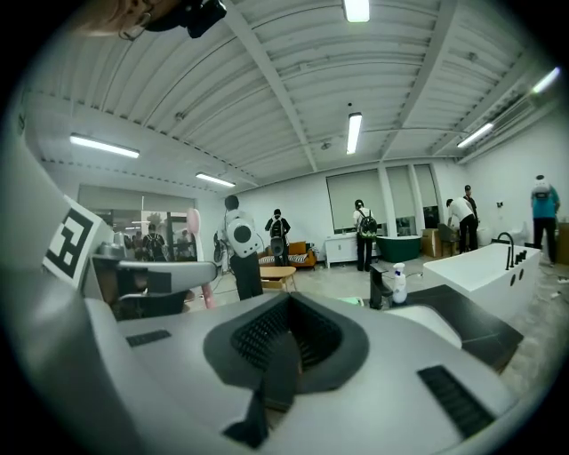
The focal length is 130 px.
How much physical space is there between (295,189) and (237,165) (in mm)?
1884

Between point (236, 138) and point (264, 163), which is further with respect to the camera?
point (264, 163)

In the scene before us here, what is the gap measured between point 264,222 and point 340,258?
2.645 m

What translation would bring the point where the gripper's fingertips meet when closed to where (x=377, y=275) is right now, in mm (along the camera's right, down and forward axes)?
(372, 143, 367)

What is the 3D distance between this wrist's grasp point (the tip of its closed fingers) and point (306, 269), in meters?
3.626

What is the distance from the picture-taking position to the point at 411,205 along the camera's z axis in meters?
3.154

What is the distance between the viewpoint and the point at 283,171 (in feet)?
12.946

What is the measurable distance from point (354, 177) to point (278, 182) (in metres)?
2.401

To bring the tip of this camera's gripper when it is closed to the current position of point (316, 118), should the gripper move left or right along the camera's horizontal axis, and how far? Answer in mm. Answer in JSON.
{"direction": "right", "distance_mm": 482}

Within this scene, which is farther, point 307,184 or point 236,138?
point 307,184

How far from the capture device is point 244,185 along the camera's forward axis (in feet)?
15.008

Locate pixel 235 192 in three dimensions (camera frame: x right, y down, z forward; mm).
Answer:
(-1969, -1295, 4744)

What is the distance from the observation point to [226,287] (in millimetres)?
2827

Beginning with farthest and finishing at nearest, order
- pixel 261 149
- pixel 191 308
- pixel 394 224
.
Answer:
pixel 394 224, pixel 261 149, pixel 191 308

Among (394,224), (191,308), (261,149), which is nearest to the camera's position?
(191,308)

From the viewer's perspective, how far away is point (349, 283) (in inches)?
90.25

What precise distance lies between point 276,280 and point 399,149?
14.598 feet

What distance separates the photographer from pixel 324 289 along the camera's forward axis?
2.263m

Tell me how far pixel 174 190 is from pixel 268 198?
3.080m

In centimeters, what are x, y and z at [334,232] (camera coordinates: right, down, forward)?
(139.8, 16.0, 389.8)

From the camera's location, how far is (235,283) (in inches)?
119.06

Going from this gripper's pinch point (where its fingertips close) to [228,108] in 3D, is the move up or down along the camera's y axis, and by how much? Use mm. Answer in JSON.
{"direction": "up", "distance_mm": 1738}

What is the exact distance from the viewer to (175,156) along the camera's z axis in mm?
2184

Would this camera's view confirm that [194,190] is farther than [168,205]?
Yes

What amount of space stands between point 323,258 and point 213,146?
3.959 meters

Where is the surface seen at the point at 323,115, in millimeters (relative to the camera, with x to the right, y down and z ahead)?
(586, -1856, 1832)

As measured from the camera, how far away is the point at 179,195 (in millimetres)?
3549
